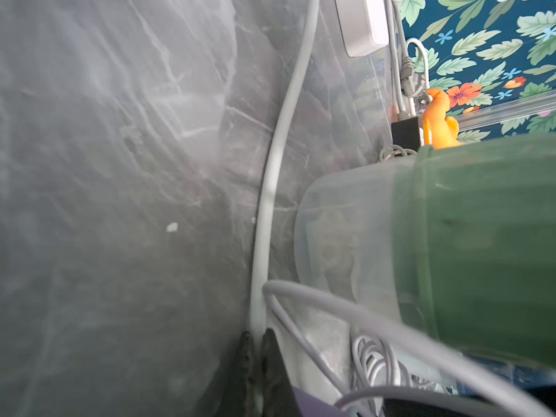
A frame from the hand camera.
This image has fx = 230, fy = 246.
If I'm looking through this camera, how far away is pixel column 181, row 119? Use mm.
about 73 millimetres
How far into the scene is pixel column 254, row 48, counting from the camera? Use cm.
about 10.3 centimetres
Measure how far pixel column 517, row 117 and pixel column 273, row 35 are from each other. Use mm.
about 834 millimetres
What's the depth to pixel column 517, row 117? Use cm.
about 65.2 centimetres
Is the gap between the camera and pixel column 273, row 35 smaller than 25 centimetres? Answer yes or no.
yes
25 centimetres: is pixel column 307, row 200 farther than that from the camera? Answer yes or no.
no
